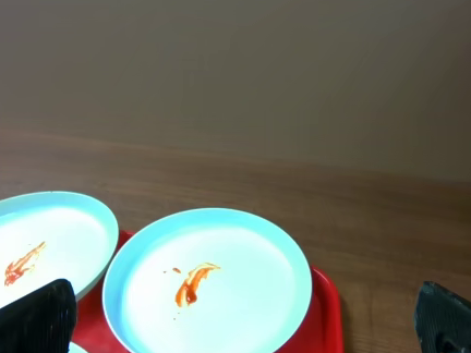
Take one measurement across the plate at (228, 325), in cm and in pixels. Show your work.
Physical span ≈ 18.0 cm
Opposite edges: (104, 286), (311, 286)
Span in pixels = 311 - 104 = 207 px
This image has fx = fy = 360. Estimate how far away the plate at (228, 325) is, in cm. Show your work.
Depth = focal length × physical span / span in pixels = 360 × 18.0 / 207 = 31.3 cm
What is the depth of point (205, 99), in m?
0.611
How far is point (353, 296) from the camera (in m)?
0.347
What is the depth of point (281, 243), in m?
0.361
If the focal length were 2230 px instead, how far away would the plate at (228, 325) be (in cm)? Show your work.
Depth = focal length × physical span / span in pixels = 2230 × 18.0 / 207 = 193.9 cm
